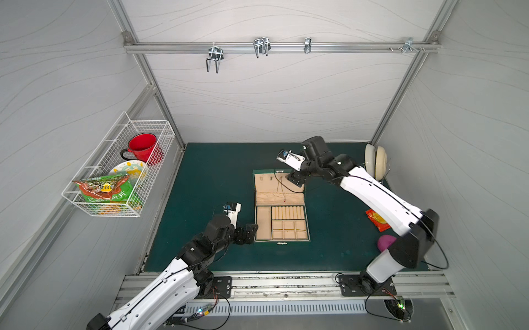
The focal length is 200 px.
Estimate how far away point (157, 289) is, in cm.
48.7
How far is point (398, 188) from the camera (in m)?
1.077
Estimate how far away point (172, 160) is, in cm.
118.6
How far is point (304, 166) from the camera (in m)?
0.672
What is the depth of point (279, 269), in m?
0.794
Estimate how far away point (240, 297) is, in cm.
73.6
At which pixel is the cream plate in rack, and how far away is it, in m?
(381, 156), 0.951 m
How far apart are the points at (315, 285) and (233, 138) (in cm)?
86.7
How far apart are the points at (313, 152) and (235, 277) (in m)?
0.577
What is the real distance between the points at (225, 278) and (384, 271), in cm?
55.0
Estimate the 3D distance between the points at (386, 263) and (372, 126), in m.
0.841
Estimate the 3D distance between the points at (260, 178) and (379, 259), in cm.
50.8
